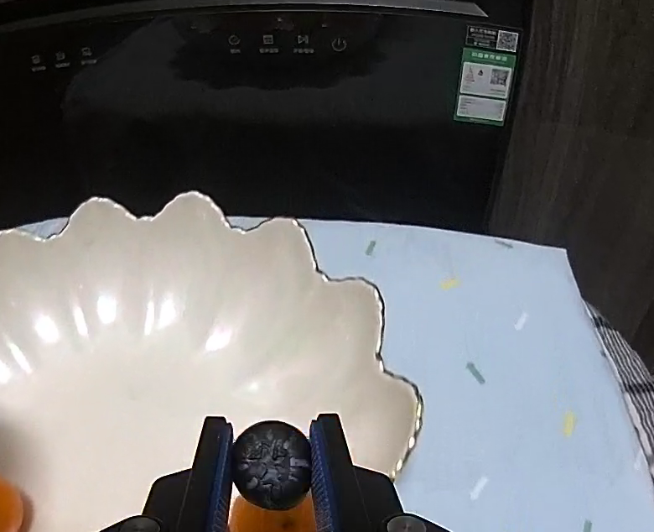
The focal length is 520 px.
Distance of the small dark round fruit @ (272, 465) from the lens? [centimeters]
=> 10.7
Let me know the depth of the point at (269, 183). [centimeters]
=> 48.0
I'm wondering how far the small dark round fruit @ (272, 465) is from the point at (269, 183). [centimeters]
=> 39.4
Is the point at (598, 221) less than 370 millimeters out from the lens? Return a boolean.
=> False
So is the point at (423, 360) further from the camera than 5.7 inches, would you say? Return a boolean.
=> True
